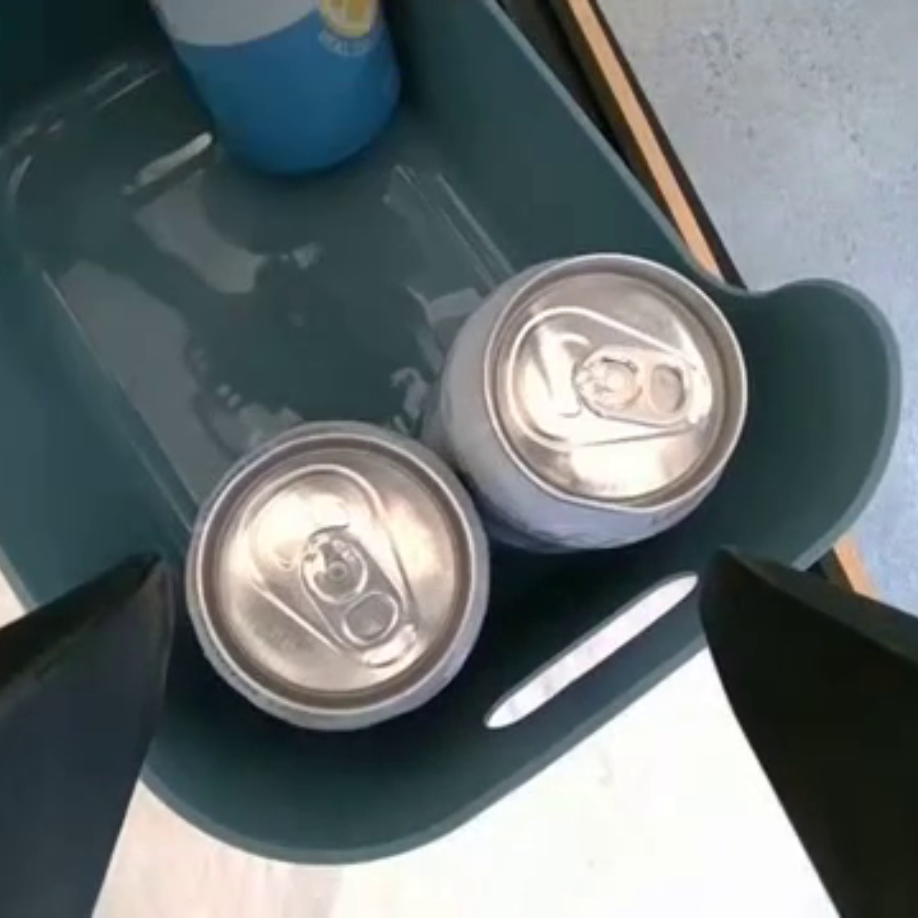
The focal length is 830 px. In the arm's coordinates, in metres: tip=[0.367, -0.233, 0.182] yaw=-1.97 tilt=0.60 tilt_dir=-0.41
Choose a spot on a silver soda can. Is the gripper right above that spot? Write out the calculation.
Silver soda can: pixel (337, 549)
Spot straight below the gripper: (420, 625)
Gap right in the picture ≈ -0.017 m
Gap up in the picture ≈ 0.015 m
Picture right, in the arm's axes = (cos(yaw), sin(yaw)) = (cos(-1.97), sin(-1.97)) = (-0.389, -0.921)
Picture up, in the arm's axes = (-sin(yaw), cos(yaw)) = (0.921, -0.389)
Move = gap right · picture right + gap up · picture up = -0.017 · (-0.389, -0.921) + 0.015 · (0.921, -0.389) = (0.020, 0.010) m
Goal = tip + move = (0.367, -0.233) + (0.020, 0.010) = (0.387, -0.223) m
Length of the move = √(0.020² + 0.010²) = 0.022 m
Lined up (within 0.02 m)? 0.022 ≥ 0.02, so no
